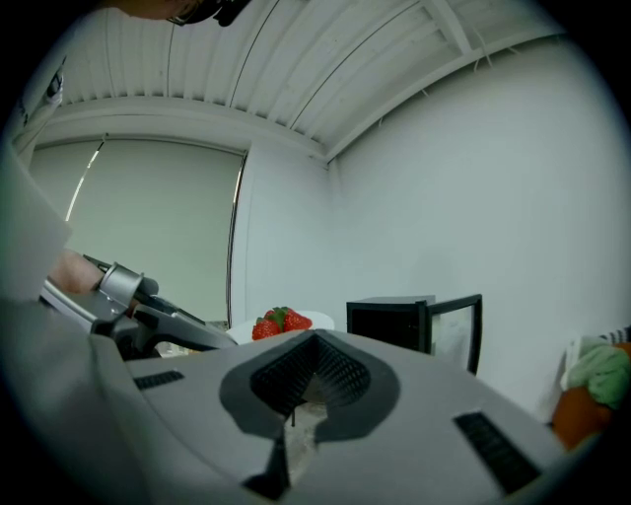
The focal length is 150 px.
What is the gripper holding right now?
Nothing that can be seen

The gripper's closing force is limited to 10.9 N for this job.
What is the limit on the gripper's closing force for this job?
The closing force is limited to 10.9 N.

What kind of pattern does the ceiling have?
Parallel ridges or panel lines

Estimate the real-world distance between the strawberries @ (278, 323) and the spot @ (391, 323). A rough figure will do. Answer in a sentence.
The distance is about 0.7 m.

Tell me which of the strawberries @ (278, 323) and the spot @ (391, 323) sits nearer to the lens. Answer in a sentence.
The strawberries are closer.

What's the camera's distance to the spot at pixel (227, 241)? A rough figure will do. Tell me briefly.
Approximately 1.2 m.

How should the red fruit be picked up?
Grip it gently so that the soft flesh isn't crushed.

